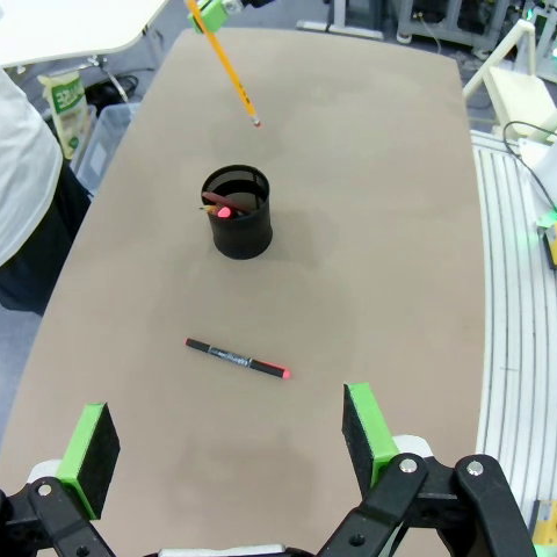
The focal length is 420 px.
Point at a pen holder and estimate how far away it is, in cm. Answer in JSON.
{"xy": [241, 234], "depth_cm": 51.4}
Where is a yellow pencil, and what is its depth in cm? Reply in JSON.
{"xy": [199, 16], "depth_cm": 31.7}
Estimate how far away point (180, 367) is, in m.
0.521
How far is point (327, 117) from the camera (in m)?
0.660
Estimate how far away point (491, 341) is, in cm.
60.0
